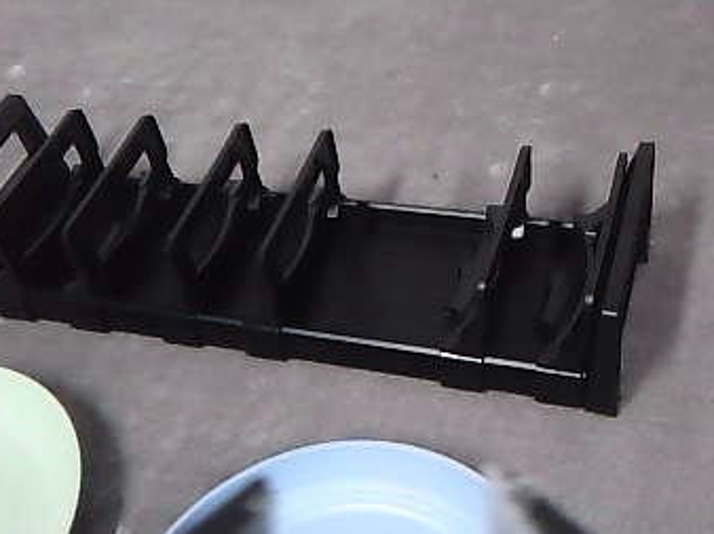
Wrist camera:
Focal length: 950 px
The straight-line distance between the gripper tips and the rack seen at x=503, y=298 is 0.392 m.
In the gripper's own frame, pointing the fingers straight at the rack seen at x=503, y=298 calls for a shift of 0.059 m to the right and 0.107 m down.
